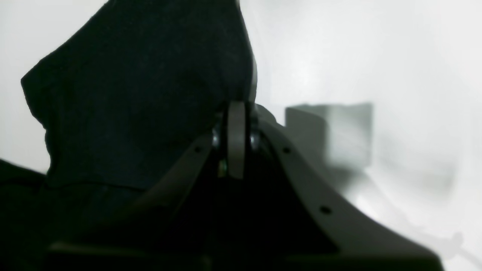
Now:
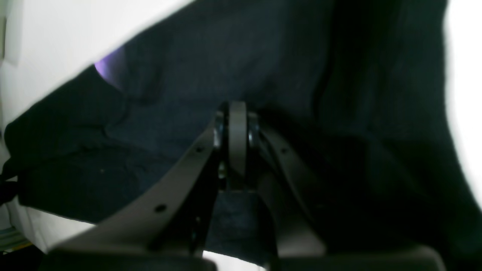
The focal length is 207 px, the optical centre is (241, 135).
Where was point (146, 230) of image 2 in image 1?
on the gripper
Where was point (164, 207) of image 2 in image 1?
on the gripper
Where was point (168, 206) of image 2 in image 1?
on the gripper
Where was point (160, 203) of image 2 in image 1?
on the gripper
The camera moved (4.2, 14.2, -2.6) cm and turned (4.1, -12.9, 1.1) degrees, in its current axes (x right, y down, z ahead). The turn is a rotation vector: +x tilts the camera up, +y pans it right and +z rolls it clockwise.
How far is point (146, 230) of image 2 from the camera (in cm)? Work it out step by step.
Same point in image 1: it moves with the camera, so can't triangulate
Estimated depth ≈ 5.0 cm
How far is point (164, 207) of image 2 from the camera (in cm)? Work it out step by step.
Same point in image 1: it moves with the camera, so can't triangulate
Estimated depth ≈ 6.0 cm
